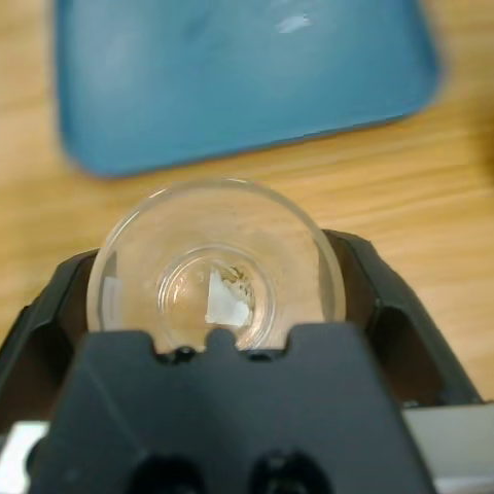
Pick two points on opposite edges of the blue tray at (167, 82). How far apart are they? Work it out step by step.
Physical span ≈ 23.5 cm
Edges: (58, 87), (435, 87)
Span in the image = 435 - 58 = 377 px
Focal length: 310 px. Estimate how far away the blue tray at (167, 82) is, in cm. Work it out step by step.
Distance = focal length * physical span / span in the image = 310 * 23.5 / 377 = 19.3 cm
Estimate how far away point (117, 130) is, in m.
0.193
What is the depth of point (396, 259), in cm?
17.5
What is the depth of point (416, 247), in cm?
17.5
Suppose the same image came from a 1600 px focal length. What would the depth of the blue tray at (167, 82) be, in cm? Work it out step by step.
Distance = focal length * physical span / span in the image = 1600 * 23.5 / 377 = 99.7 cm
